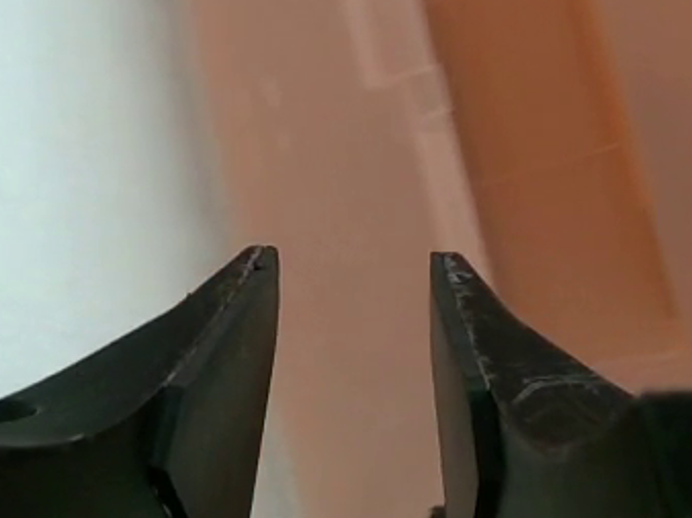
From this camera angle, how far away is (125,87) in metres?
0.28

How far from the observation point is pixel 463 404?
0.309 ft

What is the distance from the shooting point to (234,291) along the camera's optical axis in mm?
122

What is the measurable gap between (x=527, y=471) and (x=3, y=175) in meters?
0.22

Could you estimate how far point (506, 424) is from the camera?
72 mm

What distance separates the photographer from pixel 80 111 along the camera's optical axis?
0.864 ft

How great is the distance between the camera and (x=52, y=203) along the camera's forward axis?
0.815ft

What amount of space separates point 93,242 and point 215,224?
0.06m

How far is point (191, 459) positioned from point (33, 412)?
22 mm

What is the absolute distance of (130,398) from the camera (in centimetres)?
8.3

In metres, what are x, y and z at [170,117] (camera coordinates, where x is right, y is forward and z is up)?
(-0.064, 0.295, 0.052)

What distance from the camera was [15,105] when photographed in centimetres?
24.4

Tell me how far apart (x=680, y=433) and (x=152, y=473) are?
58 millimetres

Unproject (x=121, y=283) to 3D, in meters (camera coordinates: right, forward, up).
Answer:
(-0.072, 0.264, -0.007)

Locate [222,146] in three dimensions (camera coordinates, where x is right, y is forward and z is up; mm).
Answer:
(-48, 311, 44)

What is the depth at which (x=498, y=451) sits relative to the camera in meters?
0.07

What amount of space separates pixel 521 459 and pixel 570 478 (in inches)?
0.40

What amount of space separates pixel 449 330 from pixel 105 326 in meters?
0.17
